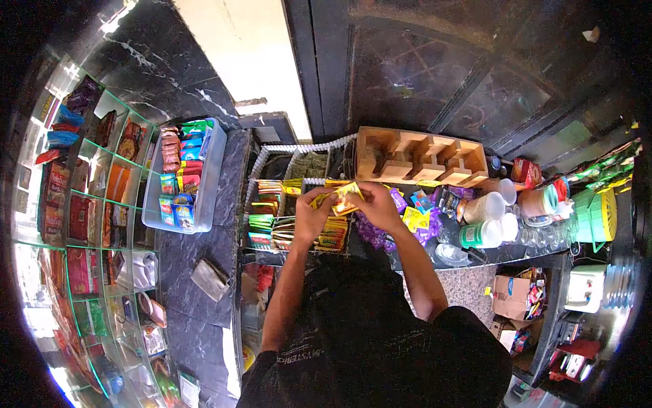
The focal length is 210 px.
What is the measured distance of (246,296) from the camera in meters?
1.09

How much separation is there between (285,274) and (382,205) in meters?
0.24

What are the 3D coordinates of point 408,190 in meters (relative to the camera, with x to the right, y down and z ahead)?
(0.290, -0.047, 0.700)

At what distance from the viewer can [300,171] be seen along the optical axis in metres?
0.69

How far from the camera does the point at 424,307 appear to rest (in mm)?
389

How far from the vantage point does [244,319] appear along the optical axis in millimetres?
1058

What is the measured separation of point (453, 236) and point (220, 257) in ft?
2.58

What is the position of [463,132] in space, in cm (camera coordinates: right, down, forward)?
(48.8, -25.4, 59.5)

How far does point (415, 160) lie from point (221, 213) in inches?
25.97

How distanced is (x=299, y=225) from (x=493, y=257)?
2.667 feet

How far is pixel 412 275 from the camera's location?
408 mm

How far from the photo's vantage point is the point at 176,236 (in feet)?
1.73

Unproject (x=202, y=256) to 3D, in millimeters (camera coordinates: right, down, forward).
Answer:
(-352, 149, 511)

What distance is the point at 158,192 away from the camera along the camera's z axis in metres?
0.52

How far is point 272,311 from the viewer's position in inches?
15.13

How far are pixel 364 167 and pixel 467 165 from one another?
40.5 cm

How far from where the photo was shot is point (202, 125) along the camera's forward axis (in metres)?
0.50
